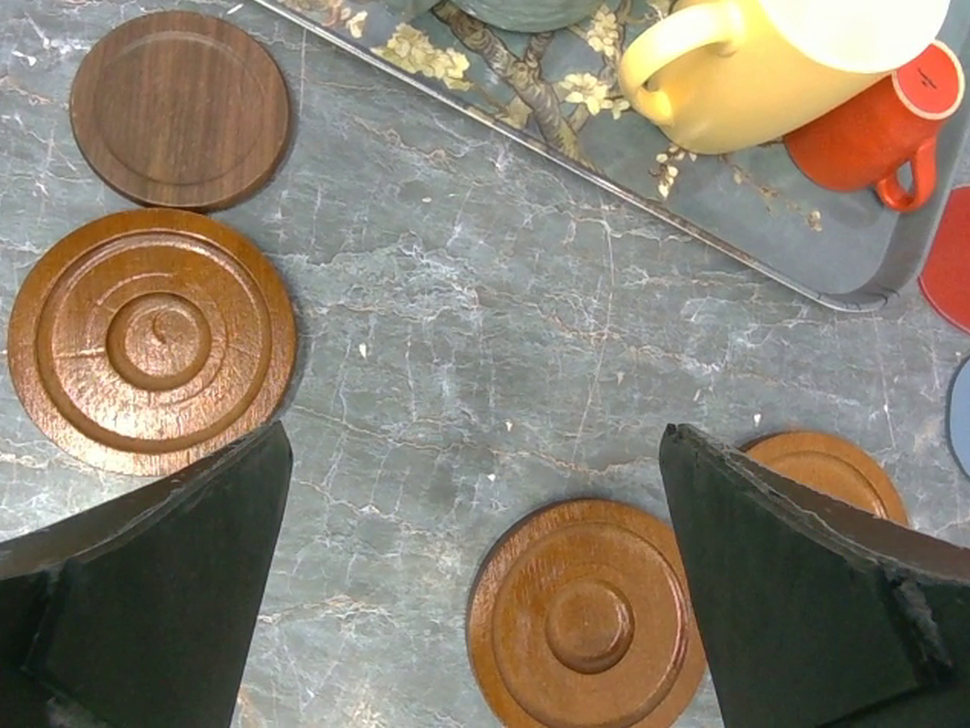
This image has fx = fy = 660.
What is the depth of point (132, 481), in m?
0.267
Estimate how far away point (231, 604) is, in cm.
11.5
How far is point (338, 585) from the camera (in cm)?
27.8
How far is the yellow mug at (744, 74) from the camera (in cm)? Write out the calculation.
Physical size ≈ 9.2 cm
Opposite edges: (618, 74), (886, 74)
Apparent size = 886 - 618 = 268 px
Depth = focal length · physical size / apparent size = 660 · 9.2 / 268 = 22.7 cm
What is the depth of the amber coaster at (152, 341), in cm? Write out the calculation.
Physical size ≈ 10.9 cm
Opposite edges: (23, 404), (274, 272)
Apparent size = √((274 - 23)² + (404 - 272)²) = 284 px
Depth = focal length · physical size / apparent size = 660 · 10.9 / 284 = 25.3 cm
